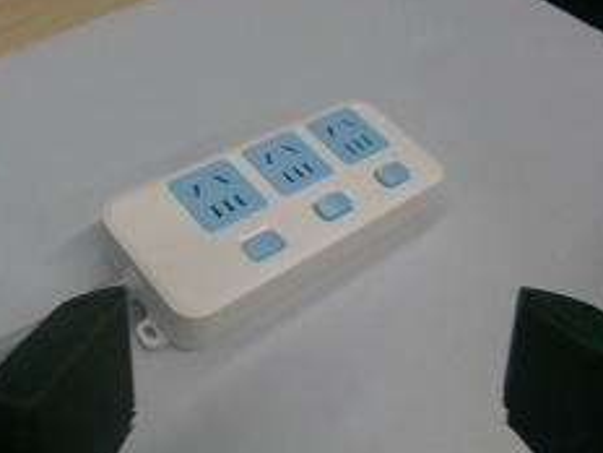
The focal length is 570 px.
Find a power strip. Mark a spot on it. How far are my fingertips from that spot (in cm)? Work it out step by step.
Where the fingertips would meet: at (318, 324), depth ≈ 11.4 cm
Power strip: at (227, 230), depth ≈ 24.2 cm
Ahead = object depth - fingertip depth = 24.2 - 11.4 = 12.8 cm
Right of the fingertips ≈ -2.8 cm
Down from the fingertips ≈ -3.2 cm
Distance = √(ahead² + right² + down²) = √(12.8² + (-2.8)² + (-3.2)²) = 13.5 cm
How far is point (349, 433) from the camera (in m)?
0.232
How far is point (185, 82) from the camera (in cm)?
33.7
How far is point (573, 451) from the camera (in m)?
0.082
